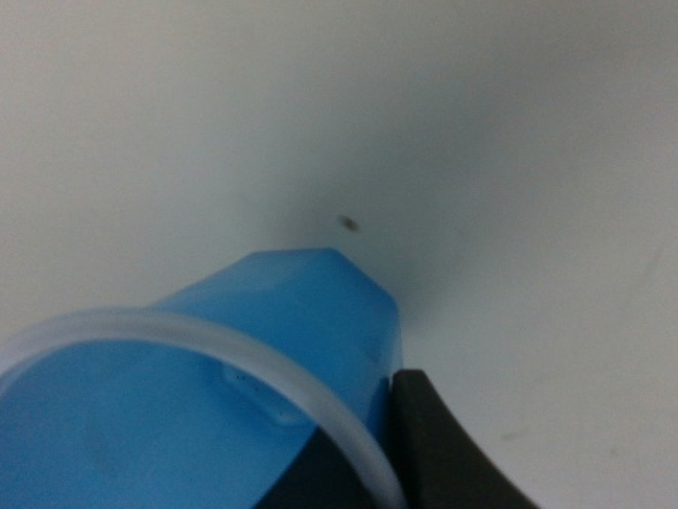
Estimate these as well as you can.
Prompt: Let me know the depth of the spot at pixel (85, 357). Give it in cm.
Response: It's about 16.8 centimeters away.

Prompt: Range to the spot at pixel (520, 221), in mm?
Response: It's roughly 159 millimeters from the lens.

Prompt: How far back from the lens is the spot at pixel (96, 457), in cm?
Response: 16.0 centimeters, roughly.

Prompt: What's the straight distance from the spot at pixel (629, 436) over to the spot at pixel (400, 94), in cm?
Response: I get 10.5 centimeters.

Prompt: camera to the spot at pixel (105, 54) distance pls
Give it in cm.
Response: About 17.5 centimeters from the camera.

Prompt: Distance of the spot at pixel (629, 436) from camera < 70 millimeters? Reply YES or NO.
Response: NO

